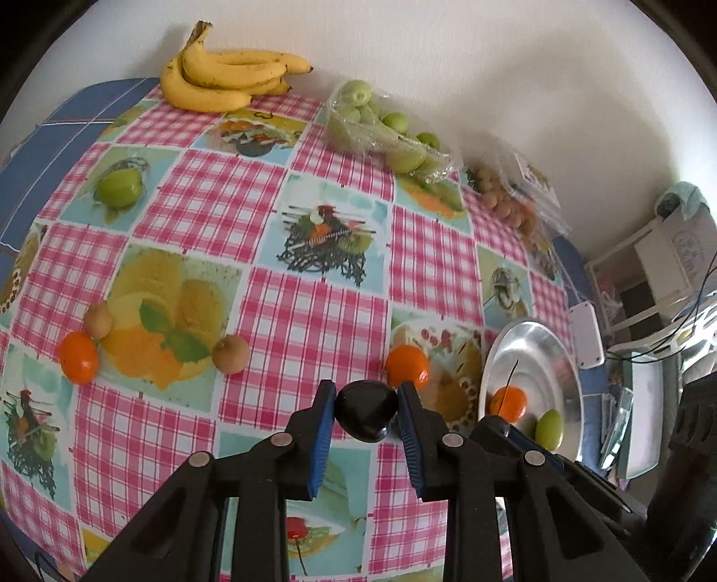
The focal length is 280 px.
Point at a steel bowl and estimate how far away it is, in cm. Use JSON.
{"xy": [546, 372], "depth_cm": 31.3}
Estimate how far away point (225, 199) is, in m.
0.219
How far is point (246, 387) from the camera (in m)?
0.178
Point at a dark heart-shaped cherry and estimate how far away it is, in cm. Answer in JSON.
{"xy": [367, 405], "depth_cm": 11.3}
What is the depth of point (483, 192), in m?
0.394
